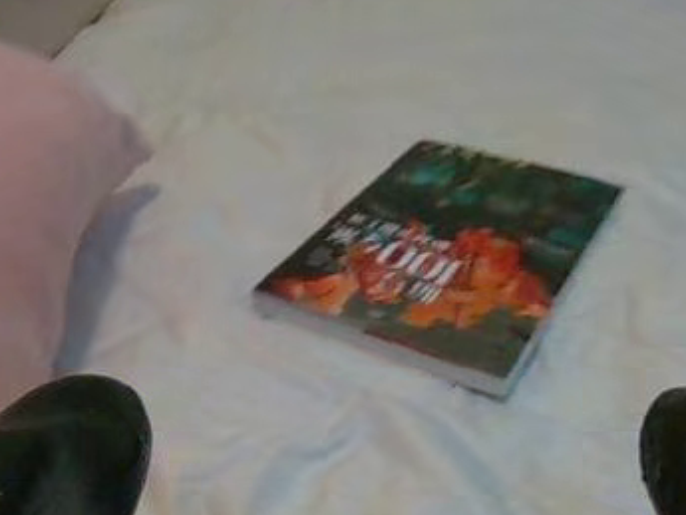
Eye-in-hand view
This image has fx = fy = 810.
As far as I can tell, the book at (442,259) is 460mm from the camera.
The camera is separated from the spot at pixel (209,98) by 717mm.
The camera is separated from the spot at pixel (179,84) by 752mm.
The spot at pixel (197,187) is at a depth of 571mm.
The estimated depth of the spot at pixel (506,271) from the camera is 446mm.
Measured from the camera, the spot at pixel (128,372) is 406mm away.
